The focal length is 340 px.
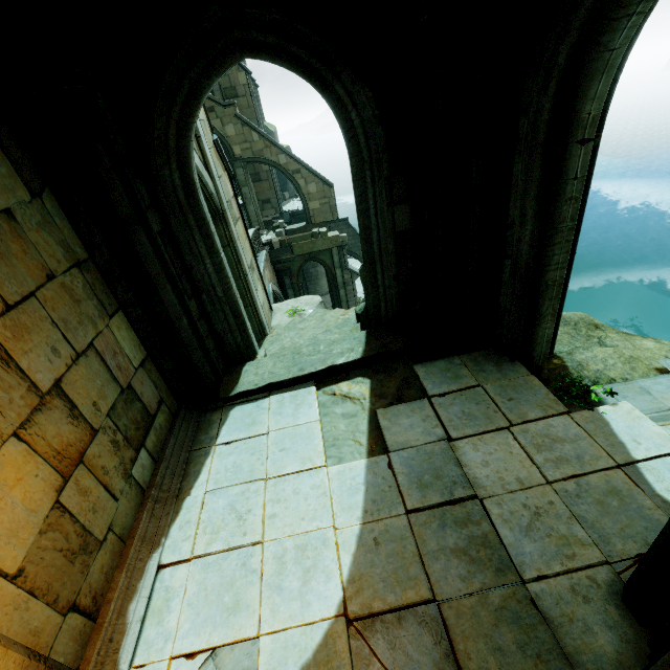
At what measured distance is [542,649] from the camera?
100.0 inches

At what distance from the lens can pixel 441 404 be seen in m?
4.84

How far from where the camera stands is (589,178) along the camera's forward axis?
3953 millimetres

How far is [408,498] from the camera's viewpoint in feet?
12.3

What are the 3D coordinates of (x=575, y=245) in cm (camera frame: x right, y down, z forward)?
(315, -117, 439)

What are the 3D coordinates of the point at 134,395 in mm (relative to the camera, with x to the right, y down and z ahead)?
(-2637, 792, 4406)

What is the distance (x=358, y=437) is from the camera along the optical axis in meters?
4.70

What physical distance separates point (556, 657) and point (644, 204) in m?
88.0

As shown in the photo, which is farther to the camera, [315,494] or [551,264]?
[551,264]

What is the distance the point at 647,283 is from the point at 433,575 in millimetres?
57497

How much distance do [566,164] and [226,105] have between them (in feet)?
71.3

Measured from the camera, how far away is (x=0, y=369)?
2719 mm

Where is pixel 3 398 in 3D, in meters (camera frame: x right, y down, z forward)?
(-2.66, 0.51, 2.69)

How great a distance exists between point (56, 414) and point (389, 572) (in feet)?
11.5

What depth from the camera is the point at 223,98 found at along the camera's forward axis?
23.0 metres

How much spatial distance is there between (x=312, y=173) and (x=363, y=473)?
72.6 feet

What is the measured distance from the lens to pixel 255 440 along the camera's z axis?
493 centimetres

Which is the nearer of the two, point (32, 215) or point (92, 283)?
point (32, 215)

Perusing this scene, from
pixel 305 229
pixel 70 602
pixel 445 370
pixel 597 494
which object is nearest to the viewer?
pixel 70 602

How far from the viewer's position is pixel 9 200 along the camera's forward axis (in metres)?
3.16

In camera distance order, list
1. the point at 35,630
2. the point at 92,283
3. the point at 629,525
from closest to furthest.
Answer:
the point at 35,630 < the point at 629,525 < the point at 92,283

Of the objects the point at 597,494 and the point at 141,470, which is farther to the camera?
the point at 141,470

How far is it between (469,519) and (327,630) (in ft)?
5.61
